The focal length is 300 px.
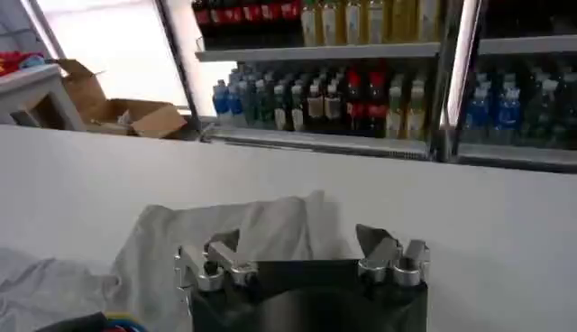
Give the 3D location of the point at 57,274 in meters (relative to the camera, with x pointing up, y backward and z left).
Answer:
(-0.084, -0.242, 0.192)

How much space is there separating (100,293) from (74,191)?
0.175 meters

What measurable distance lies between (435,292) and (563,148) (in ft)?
3.336

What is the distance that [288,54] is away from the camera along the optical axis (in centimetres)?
104.0

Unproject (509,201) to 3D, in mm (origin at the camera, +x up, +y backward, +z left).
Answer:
(-25, -244, -180)

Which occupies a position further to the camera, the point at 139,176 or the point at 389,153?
the point at 389,153

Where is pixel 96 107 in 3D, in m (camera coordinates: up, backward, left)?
(0.516, -2.395, 1.580)

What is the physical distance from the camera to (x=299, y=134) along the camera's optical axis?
3.796 ft

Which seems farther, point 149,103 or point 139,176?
point 149,103

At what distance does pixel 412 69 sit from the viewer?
1.114 m

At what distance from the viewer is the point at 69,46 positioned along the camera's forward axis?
2.368m

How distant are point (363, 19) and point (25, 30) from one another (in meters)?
2.883

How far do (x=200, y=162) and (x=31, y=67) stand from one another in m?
1.149

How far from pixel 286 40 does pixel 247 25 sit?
0.510 ft

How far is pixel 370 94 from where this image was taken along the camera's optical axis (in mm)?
1032

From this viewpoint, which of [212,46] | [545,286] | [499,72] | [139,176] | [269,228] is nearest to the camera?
[545,286]

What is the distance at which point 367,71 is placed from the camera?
109.4 cm

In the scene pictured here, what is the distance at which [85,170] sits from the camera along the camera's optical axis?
1.238ft

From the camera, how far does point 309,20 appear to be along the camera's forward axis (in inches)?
38.63

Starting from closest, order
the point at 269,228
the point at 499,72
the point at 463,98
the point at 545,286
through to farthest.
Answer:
1. the point at 545,286
2. the point at 269,228
3. the point at 463,98
4. the point at 499,72

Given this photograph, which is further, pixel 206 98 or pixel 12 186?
pixel 206 98

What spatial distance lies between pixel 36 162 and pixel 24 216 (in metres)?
0.142

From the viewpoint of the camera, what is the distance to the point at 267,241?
0.242 metres
